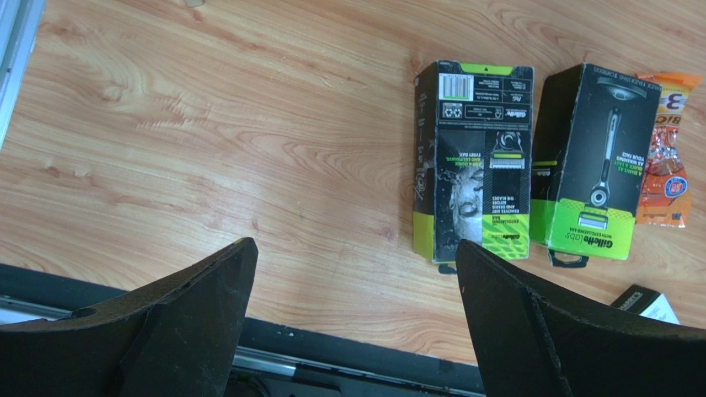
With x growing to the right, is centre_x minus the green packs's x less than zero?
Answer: yes
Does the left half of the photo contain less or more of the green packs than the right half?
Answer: less
